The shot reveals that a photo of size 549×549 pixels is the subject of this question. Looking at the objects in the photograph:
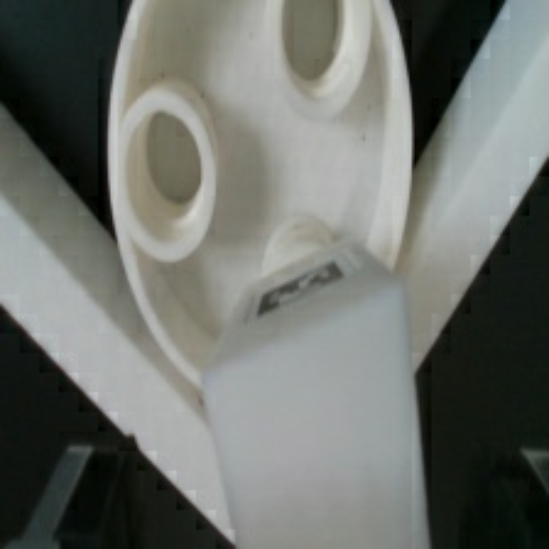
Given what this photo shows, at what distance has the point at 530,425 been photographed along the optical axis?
20.4 centimetres

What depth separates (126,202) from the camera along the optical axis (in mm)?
133

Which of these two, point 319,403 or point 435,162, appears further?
point 435,162

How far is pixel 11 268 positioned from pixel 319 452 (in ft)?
0.39

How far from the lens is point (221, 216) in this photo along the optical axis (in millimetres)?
162

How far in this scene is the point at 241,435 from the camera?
7.0cm

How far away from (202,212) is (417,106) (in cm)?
9.2

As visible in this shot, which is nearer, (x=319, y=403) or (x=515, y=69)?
(x=319, y=403)

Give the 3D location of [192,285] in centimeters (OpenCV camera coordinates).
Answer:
(-3.7, 0.4, 16.6)

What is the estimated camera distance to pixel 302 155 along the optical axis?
0.16 meters

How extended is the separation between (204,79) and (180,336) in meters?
0.06

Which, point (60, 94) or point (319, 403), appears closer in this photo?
point (319, 403)

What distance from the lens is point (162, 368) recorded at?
0.15 meters

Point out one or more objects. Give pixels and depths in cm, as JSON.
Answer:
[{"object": "seat disc", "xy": [226, 172], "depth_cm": 15.8}, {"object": "held leg", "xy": [319, 417], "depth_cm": 7.0}]

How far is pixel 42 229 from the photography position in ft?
0.45

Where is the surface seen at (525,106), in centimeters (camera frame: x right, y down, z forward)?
(8.6, -3.2, 13.5)

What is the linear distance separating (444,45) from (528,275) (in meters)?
0.08

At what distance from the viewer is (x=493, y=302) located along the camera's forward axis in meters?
0.19
